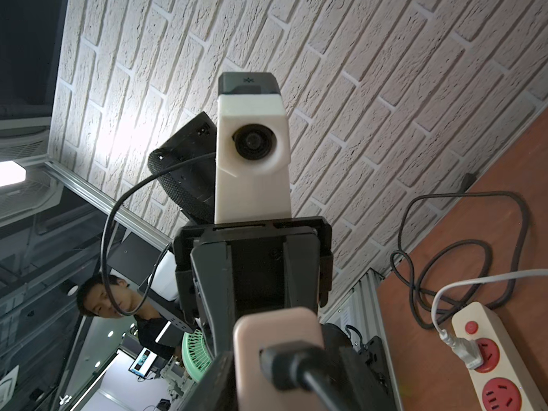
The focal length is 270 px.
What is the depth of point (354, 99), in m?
0.56
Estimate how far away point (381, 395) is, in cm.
7.3
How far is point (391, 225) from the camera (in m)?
0.65
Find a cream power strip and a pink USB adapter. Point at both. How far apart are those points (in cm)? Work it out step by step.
Cream power strip: at (504, 376), depth ≈ 26.9 cm
Pink USB adapter: at (268, 409), depth ≈ 7.1 cm
Gap across the image ≈ 24.8 cm
Depth gap = 26.9 - 7.1 = 19.8 cm
Straight-line distance = sqrt(gap across the image^2 + depth gap^2) = sqrt(24.8^2 + 19.8^2) = 31.7 cm
